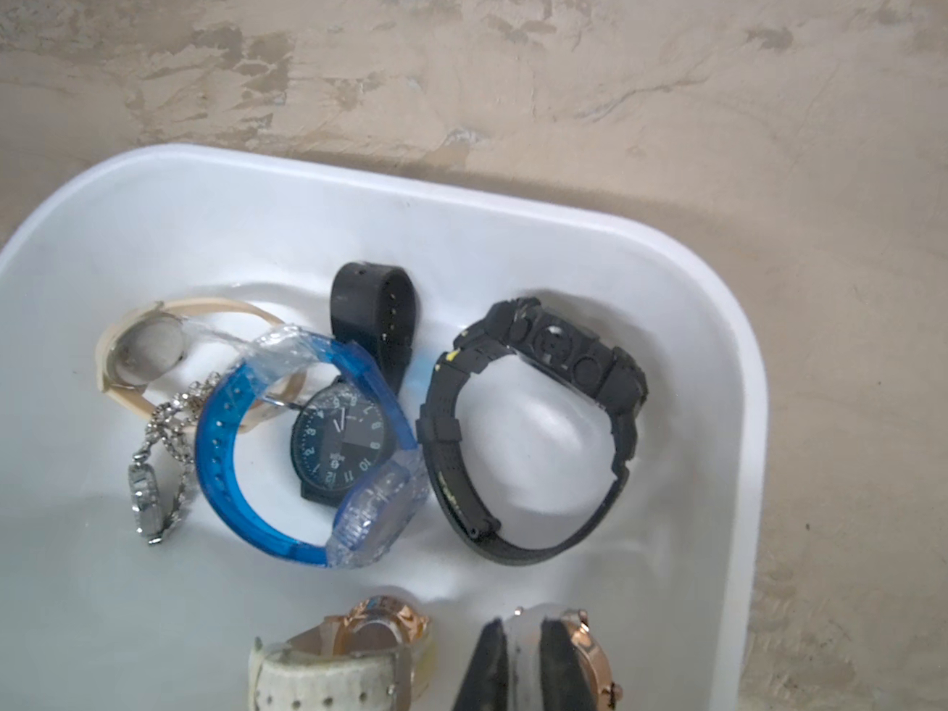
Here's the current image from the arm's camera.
If the white-strapped watch seen at x=341, y=680 rolls and bumps the chunky black watch seen at x=525, y=329, does the chunky black watch seen at x=525, y=329 get pushed left or right as the camera sees it?
A) left
B) right
B
Does a push to the left in the image carry the chunky black watch seen at x=525, y=329 toward or away from the white-strapped watch seen at x=341, y=680?
A) toward
B) away from
A
Moving your eyes downward from the top of the picture, which do you hit first: the white-strapped watch seen at x=341, y=680 or the chunky black watch seen at x=525, y=329?
A) the white-strapped watch
B) the chunky black watch
B
